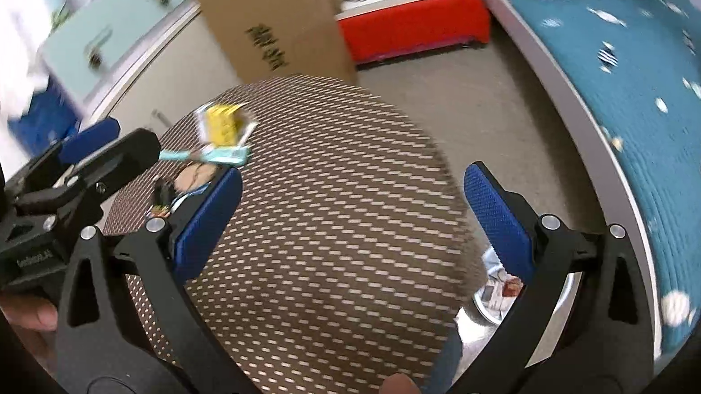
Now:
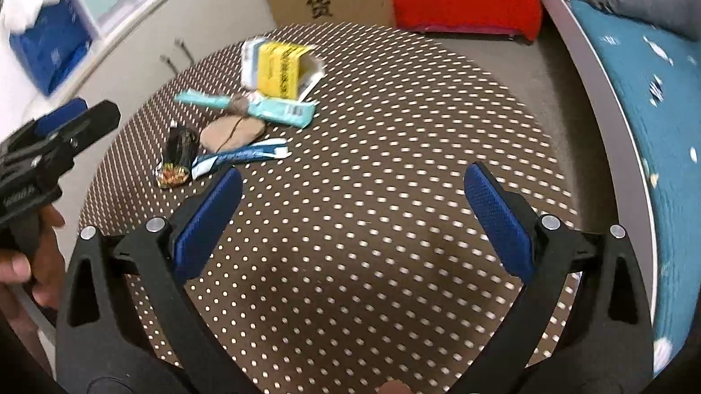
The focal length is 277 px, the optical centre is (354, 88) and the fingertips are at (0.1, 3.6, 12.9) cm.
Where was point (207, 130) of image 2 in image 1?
[179, 178]
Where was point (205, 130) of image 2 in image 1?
[178, 178]
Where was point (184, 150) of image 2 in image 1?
[165, 194]
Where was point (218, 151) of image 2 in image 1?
[187, 190]
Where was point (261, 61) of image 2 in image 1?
[209, 122]
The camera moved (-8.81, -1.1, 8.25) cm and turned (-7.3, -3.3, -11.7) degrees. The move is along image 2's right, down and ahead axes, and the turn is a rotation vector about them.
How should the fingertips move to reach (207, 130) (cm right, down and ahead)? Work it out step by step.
In image 1: (179, 178)
Lens distortion: too large to triangulate
Depth ~ 25.6 cm
Right of the camera ~ -15.3 cm
Down from the camera ~ 4.4 cm
From the fingertips = (right, down, depth) - fingertips = (-15.3, 4.4, 25.6) - (0.1, 3.6, 12.9) = (-15.4, 0.8, 12.7) cm
Between the fingers? no
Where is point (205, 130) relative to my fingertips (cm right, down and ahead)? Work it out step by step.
In image 1: (178, 178)
Lens distortion: too large to triangulate
Depth ~ 25.8 cm
Right of the camera ~ -15.6 cm
Down from the camera ~ 4.4 cm
From the fingertips = (right, down, depth) - fingertips = (-15.6, 4.4, 25.8) - (0.1, 3.6, 12.9) = (-15.7, 0.8, 12.9) cm
Between the fingers? no
